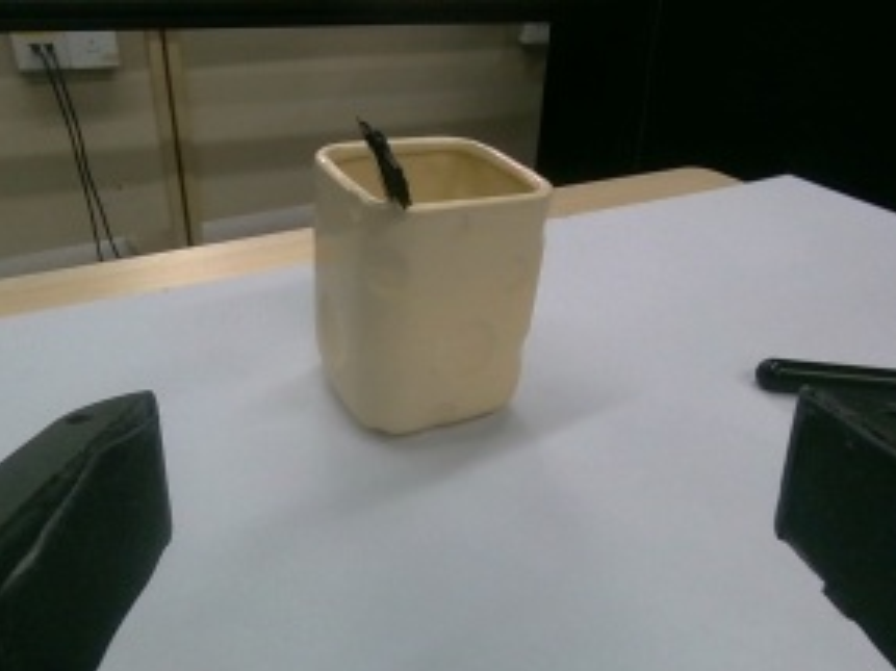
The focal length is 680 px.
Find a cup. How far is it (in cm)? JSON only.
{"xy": [426, 269], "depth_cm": 25.1}
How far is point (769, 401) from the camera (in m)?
0.344
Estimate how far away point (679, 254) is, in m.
0.488
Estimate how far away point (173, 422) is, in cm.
30.3
